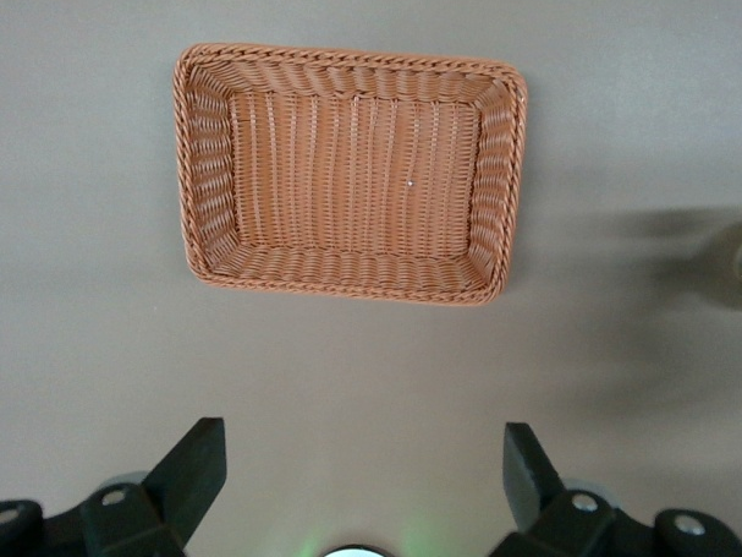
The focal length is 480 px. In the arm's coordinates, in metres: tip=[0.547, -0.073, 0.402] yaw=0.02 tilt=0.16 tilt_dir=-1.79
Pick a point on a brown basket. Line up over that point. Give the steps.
Brown basket: pixel (344, 171)
Where the gripper would land: (398, 238)
Error right in the picture ≈ -0.060 m
Error up in the picture ≈ 0.077 m
Picture right, in the arm's axes = (cos(yaw), sin(yaw)) = (cos(0.02), sin(0.02)) = (1.000, 0.020)
Picture up, in the arm's axes = (-sin(yaw), cos(yaw)) = (-0.020, 1.000)
Move = error right × picture right + error up × picture up = -0.060 × (1.000, 0.020) + 0.077 × (-0.020, 1.000) = (-0.062, 0.076) m
Goal = tip + move = (0.547, -0.073) + (-0.062, 0.076) = (0.485, 0.003) m
Distance to move = √((-0.062)² + 0.076²) = 0.098 m
Lined up to begin with (within 0.02 m)? 0.098 ≥ 0.02, so no
